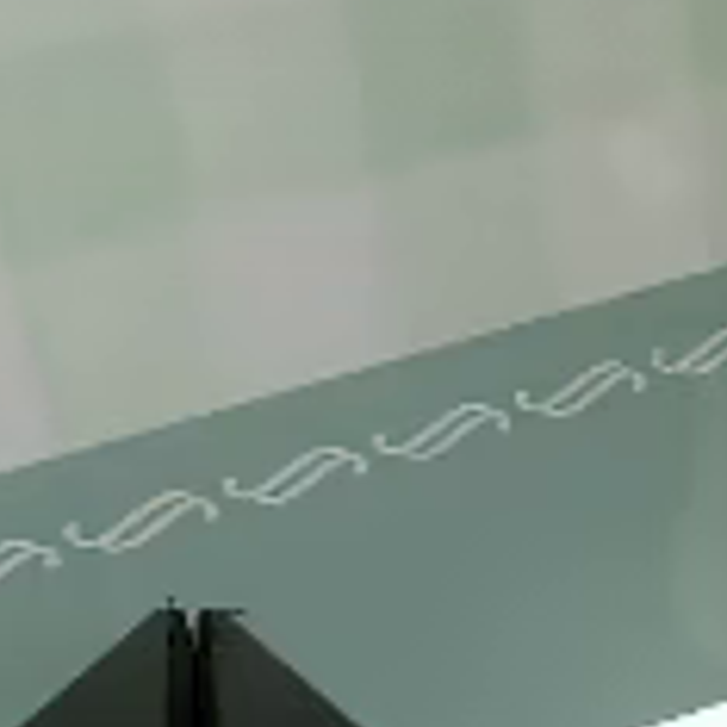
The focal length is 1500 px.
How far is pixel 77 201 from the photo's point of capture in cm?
29.3

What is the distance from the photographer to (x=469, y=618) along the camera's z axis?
1.125 ft

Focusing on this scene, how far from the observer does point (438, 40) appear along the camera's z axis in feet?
1.047

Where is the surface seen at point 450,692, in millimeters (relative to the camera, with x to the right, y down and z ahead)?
(20, 76, 344)

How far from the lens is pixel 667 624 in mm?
365

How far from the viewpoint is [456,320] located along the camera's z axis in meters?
0.331

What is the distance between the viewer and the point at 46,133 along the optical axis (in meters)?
0.289

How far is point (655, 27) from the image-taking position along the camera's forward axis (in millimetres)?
339

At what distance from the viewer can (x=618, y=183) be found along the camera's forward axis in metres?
0.341

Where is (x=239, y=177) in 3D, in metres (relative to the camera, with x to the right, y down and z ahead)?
(-0.025, -0.038, 0.306)

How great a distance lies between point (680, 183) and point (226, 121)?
0.356ft

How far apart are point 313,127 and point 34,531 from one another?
101 mm

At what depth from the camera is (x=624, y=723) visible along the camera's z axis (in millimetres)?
365

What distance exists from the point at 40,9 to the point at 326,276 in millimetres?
80

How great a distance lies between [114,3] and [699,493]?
0.178 metres

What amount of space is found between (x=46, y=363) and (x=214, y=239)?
0.140 ft

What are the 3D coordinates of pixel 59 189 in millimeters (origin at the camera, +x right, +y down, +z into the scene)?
(-60, -34, 291)

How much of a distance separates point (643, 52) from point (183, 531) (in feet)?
0.477
